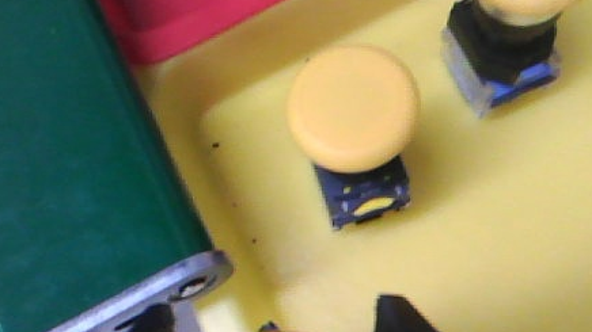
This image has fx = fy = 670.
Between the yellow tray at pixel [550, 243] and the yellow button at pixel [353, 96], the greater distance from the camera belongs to the yellow tray.
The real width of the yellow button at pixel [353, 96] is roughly 36 millimeters.
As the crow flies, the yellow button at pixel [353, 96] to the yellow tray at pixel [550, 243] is 105 millimeters.
